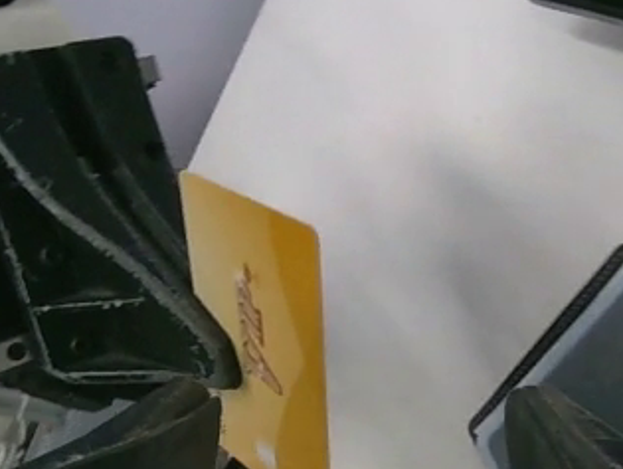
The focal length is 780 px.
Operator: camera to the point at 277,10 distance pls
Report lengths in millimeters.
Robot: Somewhere near 659 mm.
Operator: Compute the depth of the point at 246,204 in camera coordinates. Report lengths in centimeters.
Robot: 18.4 cm, roughly.
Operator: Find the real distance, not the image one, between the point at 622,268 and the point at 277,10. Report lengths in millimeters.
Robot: approx 453 mm
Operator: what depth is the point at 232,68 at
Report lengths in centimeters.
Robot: I'd say 77.6 cm.
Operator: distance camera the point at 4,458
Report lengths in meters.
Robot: Depth: 0.955 m.
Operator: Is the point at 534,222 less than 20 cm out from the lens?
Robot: no
